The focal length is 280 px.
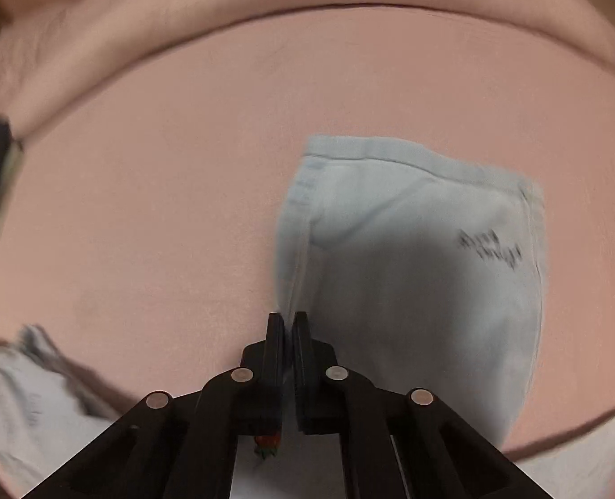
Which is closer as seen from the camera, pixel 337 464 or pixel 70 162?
pixel 337 464

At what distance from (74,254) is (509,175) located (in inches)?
13.78

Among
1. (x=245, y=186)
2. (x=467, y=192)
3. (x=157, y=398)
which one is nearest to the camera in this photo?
(x=157, y=398)

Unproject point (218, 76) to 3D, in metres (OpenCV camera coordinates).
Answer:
(-0.081, -0.164, 0.214)

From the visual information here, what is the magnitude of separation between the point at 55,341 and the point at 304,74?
320mm

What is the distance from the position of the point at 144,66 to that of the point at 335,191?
1.027 feet

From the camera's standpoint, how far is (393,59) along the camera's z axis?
188 mm

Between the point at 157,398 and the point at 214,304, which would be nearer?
the point at 157,398

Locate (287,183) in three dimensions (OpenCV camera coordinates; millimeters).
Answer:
(-12, -40, 167)

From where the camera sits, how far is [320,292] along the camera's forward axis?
14.0 cm

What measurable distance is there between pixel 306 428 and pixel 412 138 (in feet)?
0.560

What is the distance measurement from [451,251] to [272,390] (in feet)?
0.371

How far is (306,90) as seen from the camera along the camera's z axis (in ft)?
0.622

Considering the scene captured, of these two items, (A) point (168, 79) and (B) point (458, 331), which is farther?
(A) point (168, 79)

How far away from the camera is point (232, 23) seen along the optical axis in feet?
0.787

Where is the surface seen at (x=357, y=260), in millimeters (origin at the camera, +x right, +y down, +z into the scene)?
(26, 6, 142)

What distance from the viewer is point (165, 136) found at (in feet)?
0.662

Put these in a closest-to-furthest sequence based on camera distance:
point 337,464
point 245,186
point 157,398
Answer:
point 157,398
point 337,464
point 245,186

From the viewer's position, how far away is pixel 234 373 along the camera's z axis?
76 millimetres

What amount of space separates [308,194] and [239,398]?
11.8cm

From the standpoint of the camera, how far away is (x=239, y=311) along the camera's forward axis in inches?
5.86

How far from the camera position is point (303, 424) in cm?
6.8

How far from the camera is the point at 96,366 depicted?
14.7cm
